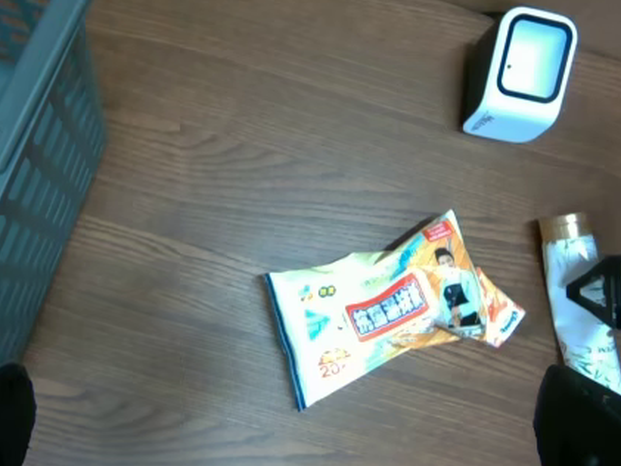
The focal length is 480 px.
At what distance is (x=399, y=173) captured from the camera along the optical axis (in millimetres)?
553

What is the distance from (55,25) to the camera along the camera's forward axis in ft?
0.768

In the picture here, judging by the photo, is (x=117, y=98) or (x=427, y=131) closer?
(x=117, y=98)

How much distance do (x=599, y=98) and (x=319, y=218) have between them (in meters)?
0.401

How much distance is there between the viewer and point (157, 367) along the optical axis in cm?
46.7

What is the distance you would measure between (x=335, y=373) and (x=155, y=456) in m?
0.191

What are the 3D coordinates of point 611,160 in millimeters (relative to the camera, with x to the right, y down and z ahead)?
(371, -91, 615)

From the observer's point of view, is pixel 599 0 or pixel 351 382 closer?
pixel 351 382

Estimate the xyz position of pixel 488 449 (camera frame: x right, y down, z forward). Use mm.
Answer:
(188, 229, 523)

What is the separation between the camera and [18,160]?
23.2 centimetres

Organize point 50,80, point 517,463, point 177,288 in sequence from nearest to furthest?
point 50,80
point 177,288
point 517,463

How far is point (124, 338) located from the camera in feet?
1.525

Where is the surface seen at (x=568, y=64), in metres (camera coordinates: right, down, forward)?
(0.275, -0.181, 0.526)

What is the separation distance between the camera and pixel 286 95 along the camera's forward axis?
540 mm

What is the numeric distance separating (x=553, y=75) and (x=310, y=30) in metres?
0.272

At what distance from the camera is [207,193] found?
50.3 cm

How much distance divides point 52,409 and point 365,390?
309 mm

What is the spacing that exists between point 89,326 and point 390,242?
0.326m

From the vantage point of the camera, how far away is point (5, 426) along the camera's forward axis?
0.083 meters

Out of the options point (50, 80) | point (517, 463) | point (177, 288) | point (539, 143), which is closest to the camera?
point (50, 80)

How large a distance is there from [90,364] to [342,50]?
0.440 metres

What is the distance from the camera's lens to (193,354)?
47.6cm

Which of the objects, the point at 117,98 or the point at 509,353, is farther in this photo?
the point at 509,353
